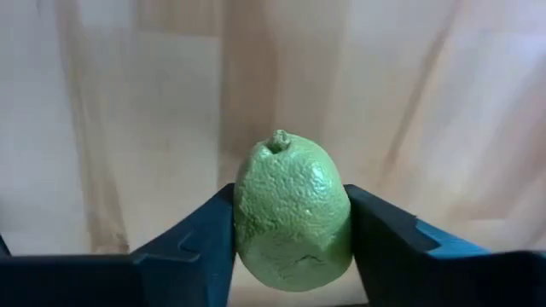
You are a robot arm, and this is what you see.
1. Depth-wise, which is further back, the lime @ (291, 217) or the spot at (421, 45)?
The spot at (421, 45)
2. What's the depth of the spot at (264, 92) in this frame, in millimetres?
111mm
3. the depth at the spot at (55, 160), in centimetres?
11.5cm
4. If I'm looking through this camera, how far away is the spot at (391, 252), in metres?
0.071m
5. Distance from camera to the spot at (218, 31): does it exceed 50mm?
Yep
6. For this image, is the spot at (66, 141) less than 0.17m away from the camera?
Yep
